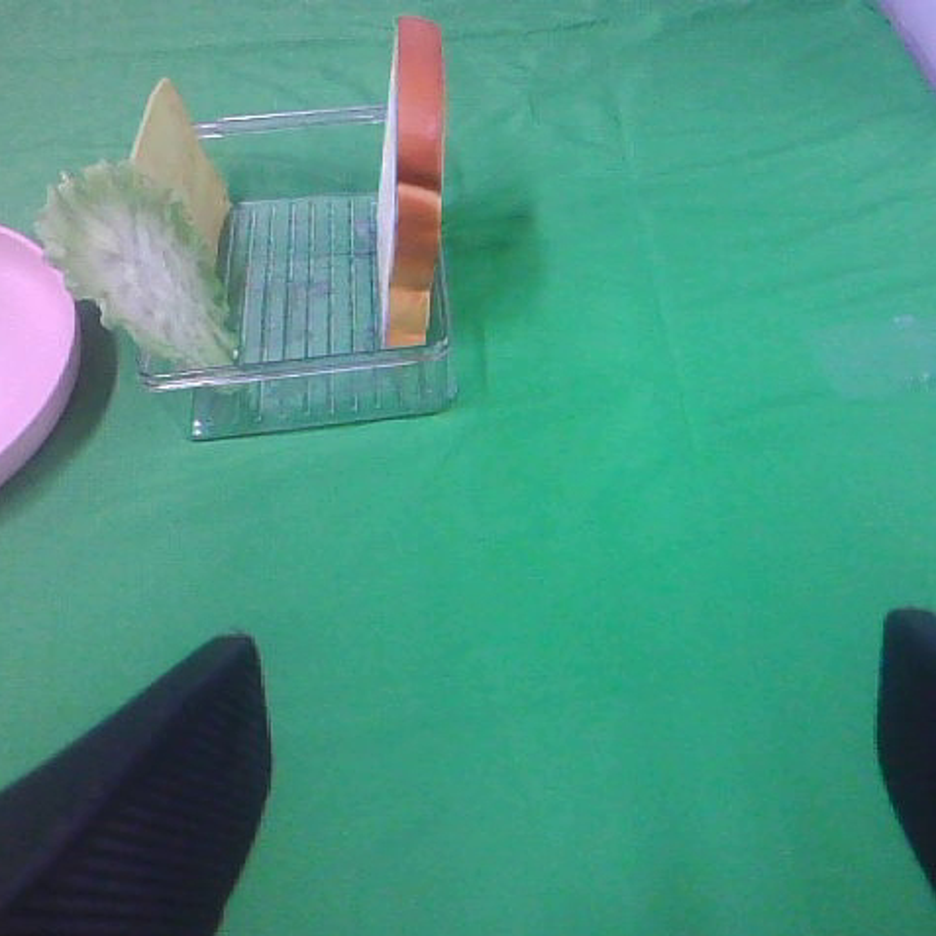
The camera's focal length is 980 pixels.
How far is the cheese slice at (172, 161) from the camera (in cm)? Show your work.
Physical span ≈ 8.2 cm
Edge pixels: (145, 107), (217, 249)
Span in pixels = √((217 − 145)² + (249 − 107)²) = 159 px
Distance from the camera = focal length × physical span / span in pixels = 980 × 8.2 / 159 = 50.5 cm
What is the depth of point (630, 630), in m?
0.387
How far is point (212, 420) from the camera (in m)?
0.452
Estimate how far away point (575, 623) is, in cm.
39.0
